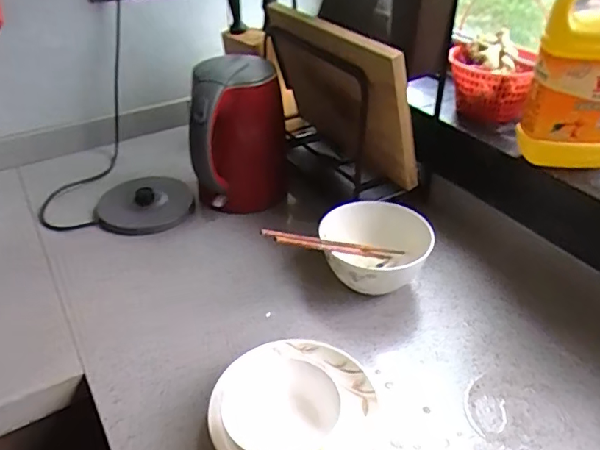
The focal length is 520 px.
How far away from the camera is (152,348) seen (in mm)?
650

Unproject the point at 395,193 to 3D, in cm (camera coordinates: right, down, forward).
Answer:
(16.1, -5.4, 88.3)

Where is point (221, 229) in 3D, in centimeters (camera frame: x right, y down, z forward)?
(-13.0, 0.8, 86.7)

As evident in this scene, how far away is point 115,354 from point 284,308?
219 millimetres

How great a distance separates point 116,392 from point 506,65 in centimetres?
75.2

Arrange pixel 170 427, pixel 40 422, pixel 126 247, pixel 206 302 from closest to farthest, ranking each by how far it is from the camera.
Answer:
pixel 170 427, pixel 40 422, pixel 206 302, pixel 126 247

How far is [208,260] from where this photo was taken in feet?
2.65

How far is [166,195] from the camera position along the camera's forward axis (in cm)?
89.5

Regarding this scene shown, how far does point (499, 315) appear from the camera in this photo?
2.309 ft

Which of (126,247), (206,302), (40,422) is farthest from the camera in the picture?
(126,247)

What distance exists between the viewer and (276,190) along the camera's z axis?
45.53 inches

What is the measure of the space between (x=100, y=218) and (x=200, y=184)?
17.5cm

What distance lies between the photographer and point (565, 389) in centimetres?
60.0

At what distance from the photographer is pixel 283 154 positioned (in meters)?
1.09

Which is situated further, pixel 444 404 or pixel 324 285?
pixel 324 285

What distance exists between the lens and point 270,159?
108.5 cm

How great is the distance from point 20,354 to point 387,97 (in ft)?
1.90

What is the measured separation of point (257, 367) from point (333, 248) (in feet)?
0.63

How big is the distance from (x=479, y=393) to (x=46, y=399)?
499mm

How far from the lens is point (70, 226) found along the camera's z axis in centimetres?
86.2

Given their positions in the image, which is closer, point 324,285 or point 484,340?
point 484,340

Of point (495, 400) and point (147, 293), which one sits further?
point (147, 293)

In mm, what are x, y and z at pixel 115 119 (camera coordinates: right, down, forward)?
(-391, -223, 1106)
